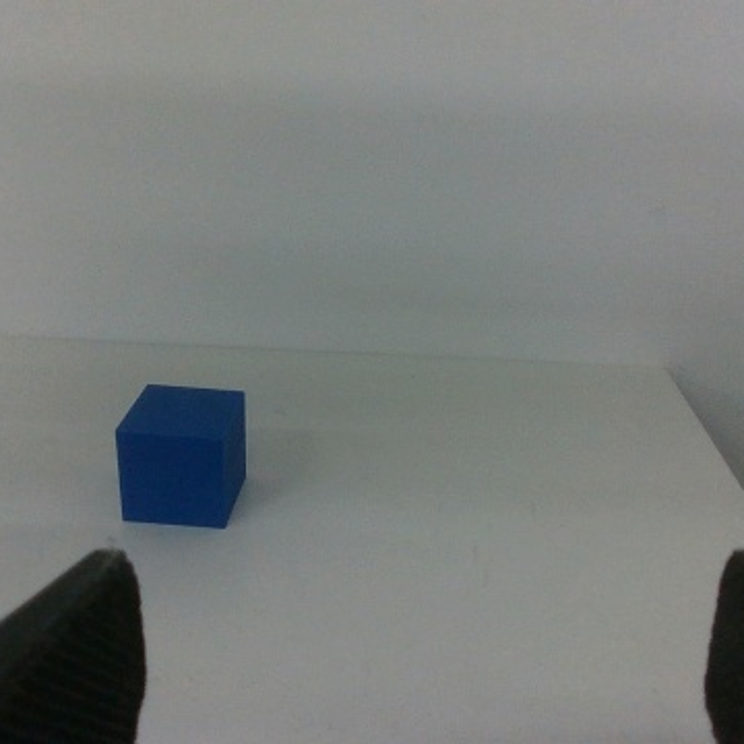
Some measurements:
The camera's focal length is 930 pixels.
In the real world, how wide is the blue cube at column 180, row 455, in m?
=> 0.064 m
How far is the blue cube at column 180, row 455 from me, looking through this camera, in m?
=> 0.436 m
